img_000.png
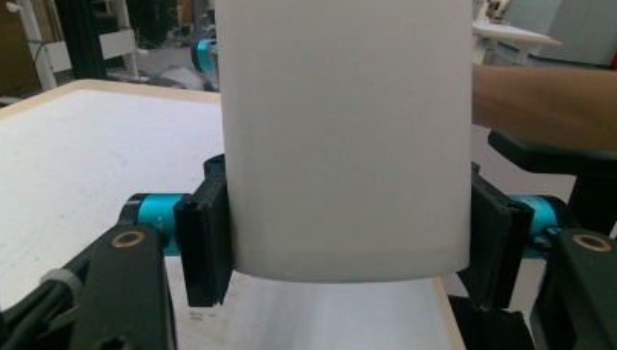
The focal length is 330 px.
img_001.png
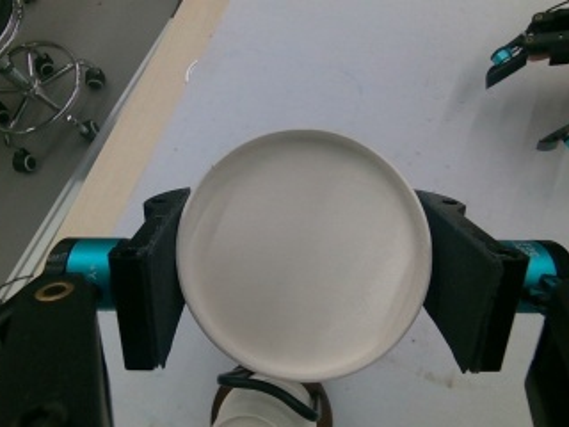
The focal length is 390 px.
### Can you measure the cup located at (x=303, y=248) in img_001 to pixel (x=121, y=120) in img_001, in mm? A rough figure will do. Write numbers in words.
Four hundred forty-four millimetres

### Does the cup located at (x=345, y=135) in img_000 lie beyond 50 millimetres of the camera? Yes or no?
Yes

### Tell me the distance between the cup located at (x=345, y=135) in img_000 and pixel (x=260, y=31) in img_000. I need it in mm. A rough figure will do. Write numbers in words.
Twenty-eight millimetres

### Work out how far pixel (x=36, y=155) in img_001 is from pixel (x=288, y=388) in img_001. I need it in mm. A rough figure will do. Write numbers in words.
One thousand two hundred sixty-six millimetres

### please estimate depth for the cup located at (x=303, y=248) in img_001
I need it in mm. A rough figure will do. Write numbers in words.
Ninety-three millimetres

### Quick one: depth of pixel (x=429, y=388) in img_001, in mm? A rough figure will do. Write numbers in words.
Three hundred forty-six millimetres

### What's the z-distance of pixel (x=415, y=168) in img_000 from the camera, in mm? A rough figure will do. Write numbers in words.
Seventy-one millimetres

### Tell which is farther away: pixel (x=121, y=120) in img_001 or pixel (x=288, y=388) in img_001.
Pixel (x=121, y=120) in img_001

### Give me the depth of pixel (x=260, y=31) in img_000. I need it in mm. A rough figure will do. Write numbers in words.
Sixty-eight millimetres

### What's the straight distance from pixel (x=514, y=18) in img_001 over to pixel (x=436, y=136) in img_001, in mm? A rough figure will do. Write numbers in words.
One hundred eighty-one millimetres

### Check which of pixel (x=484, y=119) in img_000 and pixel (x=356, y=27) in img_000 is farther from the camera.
Pixel (x=484, y=119) in img_000

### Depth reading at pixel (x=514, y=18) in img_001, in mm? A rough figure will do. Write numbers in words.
Four hundred fifty-seven millimetres

